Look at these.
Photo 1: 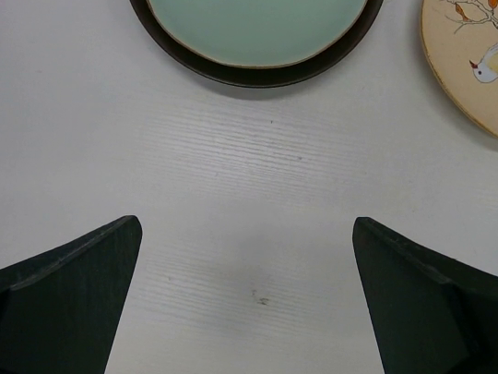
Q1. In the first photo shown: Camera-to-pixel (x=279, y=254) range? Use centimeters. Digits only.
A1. 31.8

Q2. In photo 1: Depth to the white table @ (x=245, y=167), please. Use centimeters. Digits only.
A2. 32.0

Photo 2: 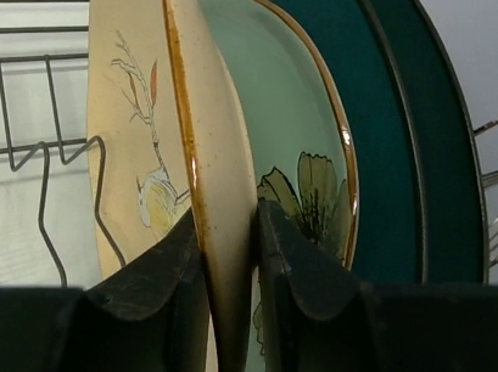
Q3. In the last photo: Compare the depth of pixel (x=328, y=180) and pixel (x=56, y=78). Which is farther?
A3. pixel (x=56, y=78)

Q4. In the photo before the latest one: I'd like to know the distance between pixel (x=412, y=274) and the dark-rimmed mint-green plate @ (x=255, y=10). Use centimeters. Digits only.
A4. 27.5

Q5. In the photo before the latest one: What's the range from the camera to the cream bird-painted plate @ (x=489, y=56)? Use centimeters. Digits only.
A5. 31.0

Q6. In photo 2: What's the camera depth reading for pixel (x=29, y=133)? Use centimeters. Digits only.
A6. 31.7

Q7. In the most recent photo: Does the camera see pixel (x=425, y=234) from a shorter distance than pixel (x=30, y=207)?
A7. yes

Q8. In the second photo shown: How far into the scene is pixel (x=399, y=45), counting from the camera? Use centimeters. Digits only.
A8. 20.8

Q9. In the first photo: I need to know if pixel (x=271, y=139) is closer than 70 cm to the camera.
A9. yes

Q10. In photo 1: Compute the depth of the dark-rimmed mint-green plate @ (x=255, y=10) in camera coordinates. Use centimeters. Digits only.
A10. 30.3

